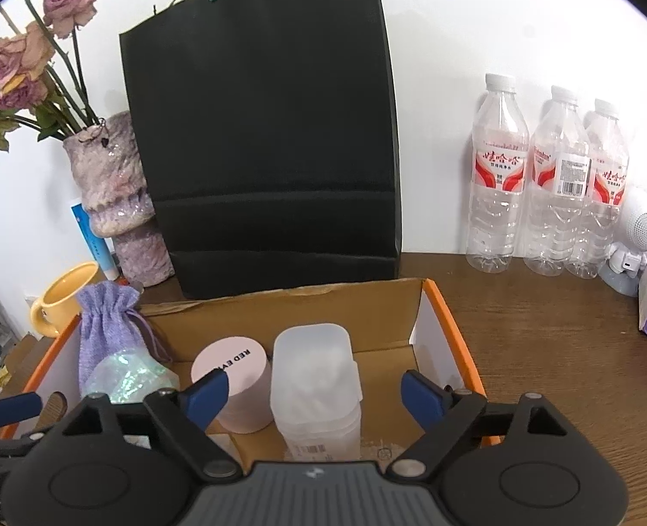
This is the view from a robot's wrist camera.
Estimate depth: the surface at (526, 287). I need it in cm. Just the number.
31.7
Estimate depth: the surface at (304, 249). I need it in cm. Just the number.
29.4
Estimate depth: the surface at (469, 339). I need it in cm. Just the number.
26.7
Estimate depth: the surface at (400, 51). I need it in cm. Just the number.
28.6
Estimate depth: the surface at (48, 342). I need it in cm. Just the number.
32.6
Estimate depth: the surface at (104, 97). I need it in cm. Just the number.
36.7
